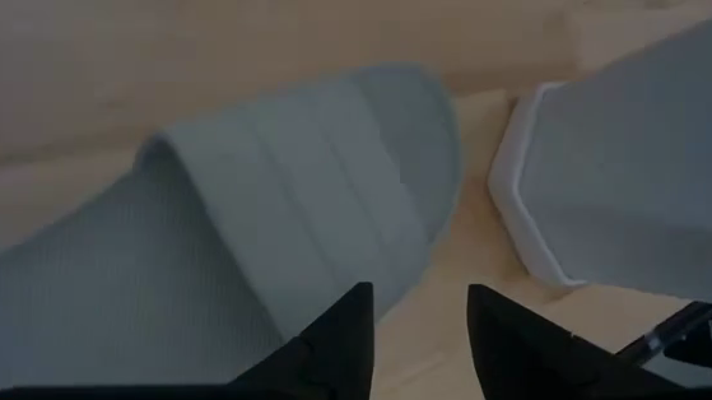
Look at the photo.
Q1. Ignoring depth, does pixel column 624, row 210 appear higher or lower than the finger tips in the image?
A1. In the image, pixel column 624, row 210 appears higher than the finger tips.

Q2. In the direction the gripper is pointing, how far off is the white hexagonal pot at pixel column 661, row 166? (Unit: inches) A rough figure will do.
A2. It's 2 in.

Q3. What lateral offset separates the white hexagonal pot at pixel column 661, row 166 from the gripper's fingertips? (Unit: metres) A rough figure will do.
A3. About 0.10 m right.

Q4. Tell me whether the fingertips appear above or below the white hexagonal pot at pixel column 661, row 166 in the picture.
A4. The fingertips appear below the white hexagonal pot at pixel column 661, row 166 in the picture.

